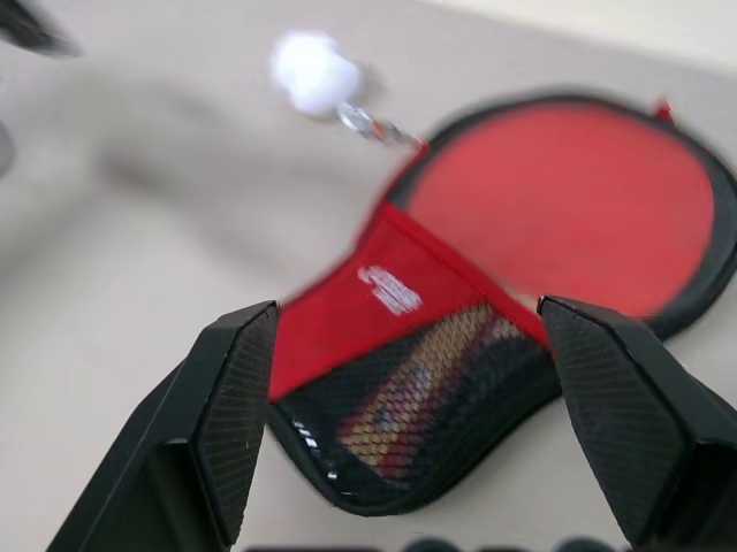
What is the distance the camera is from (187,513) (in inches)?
2.48

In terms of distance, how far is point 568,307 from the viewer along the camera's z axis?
0.093 m

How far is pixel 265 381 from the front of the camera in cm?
9.0

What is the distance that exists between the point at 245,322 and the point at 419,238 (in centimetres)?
14.6

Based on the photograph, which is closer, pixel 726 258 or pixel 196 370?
pixel 196 370

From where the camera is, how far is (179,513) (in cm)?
6.2

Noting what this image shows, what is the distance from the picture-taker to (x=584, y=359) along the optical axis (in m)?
0.086

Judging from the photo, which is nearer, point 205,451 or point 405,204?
point 205,451

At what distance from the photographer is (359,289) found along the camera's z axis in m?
0.216

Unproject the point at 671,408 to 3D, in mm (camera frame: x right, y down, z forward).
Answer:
(43, 19, 63)

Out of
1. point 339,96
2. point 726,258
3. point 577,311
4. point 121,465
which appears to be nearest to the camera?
point 121,465

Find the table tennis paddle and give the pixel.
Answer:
[575, 207]

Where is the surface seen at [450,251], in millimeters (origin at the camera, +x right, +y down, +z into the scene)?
(41, -11, 213)

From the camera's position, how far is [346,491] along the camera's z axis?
170 millimetres

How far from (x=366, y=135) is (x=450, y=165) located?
0.079 m

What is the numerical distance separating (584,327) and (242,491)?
67 millimetres

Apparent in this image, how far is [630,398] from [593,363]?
0.012 m

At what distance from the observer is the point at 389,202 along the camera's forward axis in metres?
0.244
